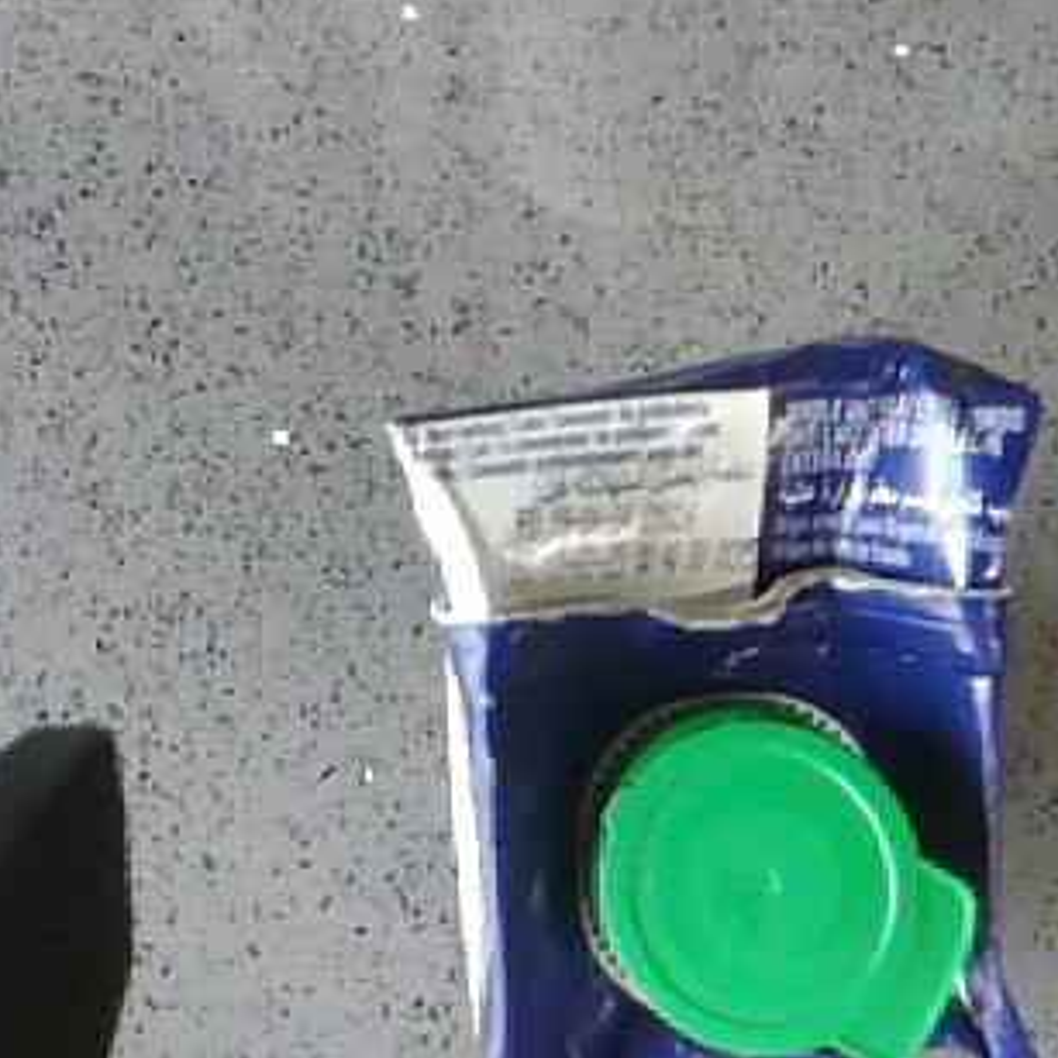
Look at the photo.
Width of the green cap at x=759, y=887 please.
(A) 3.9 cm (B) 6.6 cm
A
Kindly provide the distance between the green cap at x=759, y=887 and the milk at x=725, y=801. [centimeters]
0.9 cm
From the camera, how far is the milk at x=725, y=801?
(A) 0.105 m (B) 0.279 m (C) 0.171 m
C
